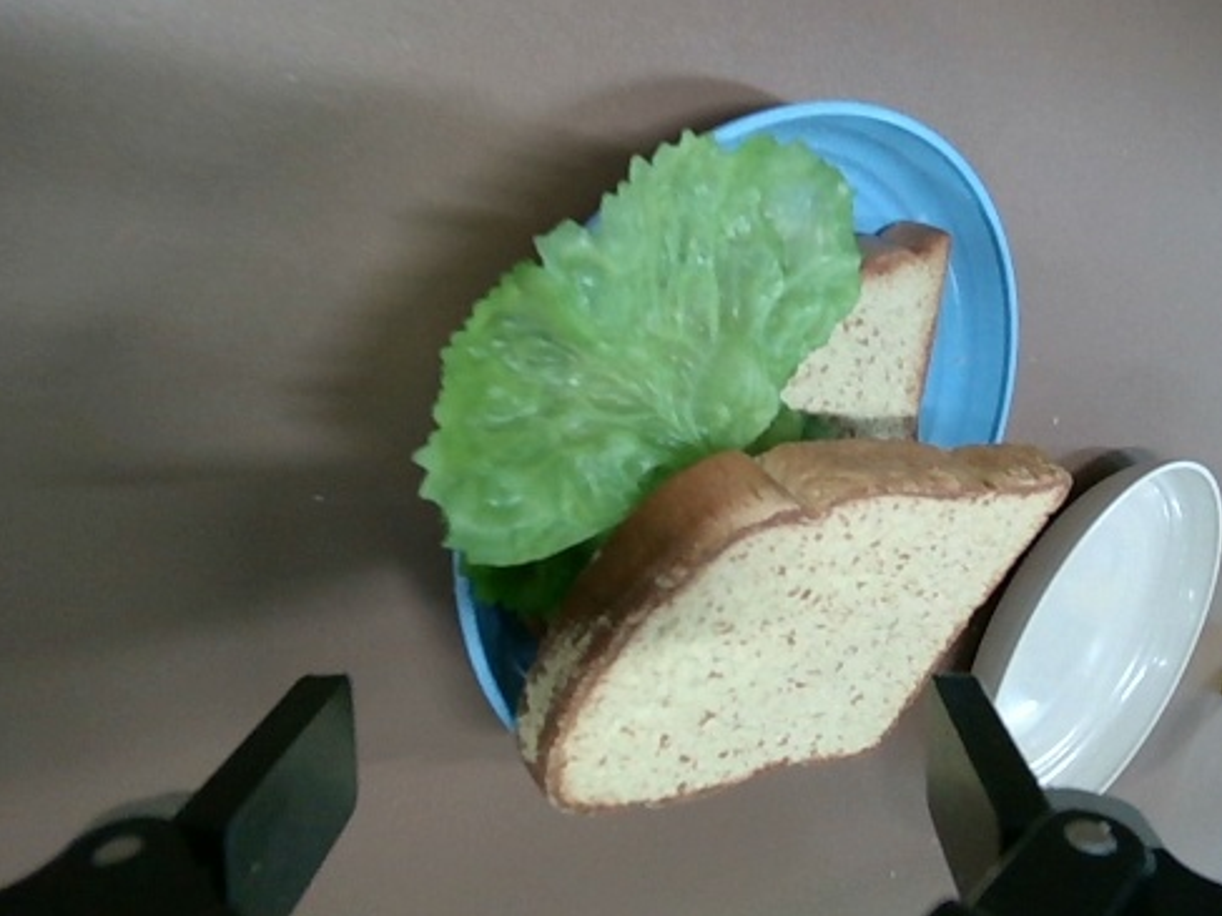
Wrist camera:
Camera-wise, the lettuce or the plate at pixel column 902, row 166, which is closer? Tell me briefly.

That's the lettuce.

